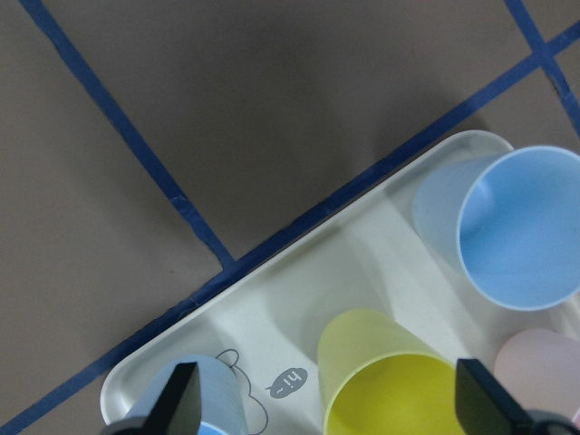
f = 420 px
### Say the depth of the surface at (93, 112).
9.4 inches

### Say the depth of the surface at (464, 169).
8.2 inches

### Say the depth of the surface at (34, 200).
9.6 inches

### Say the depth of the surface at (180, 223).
10.0 inches

